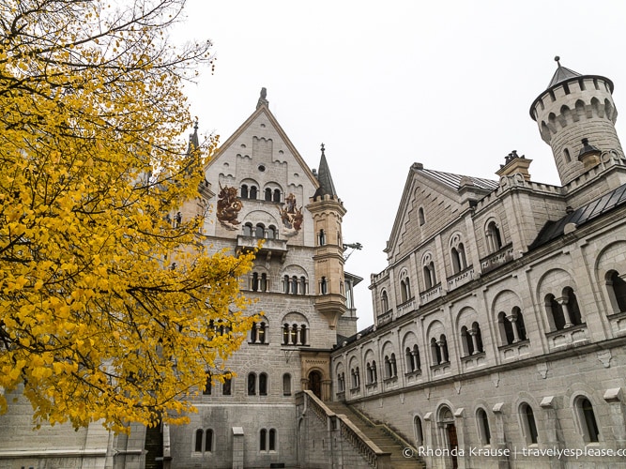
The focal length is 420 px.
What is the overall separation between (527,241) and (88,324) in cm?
1911

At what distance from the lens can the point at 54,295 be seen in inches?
224

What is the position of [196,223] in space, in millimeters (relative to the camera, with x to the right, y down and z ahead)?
(-2346, -217, 8353)

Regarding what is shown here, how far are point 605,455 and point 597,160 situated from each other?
16367mm

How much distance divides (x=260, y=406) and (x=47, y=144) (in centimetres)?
2935

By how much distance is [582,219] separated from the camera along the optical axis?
18.7 meters

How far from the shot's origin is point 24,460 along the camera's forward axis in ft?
48.7

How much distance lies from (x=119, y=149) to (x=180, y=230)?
187cm

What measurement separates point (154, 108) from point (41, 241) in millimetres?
4822

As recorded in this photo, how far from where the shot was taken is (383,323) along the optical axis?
3072cm

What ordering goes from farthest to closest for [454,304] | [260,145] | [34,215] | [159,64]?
[260,145]
[454,304]
[159,64]
[34,215]

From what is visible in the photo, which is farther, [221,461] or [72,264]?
[221,461]

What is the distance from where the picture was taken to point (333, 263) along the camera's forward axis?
38.3m

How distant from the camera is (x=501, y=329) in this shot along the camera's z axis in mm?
19132

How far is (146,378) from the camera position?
8801mm

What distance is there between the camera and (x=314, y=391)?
3568cm

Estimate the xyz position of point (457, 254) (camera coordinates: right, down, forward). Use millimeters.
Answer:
(8299, 1162, 24379)

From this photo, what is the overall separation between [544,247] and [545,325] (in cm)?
308

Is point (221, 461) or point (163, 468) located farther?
point (221, 461)

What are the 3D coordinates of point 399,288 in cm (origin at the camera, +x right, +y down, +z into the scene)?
(606, 380, 2972)

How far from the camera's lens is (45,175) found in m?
6.06

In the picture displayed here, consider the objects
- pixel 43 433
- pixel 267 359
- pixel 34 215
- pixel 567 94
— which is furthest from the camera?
pixel 267 359

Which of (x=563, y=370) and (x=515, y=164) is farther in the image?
(x=515, y=164)
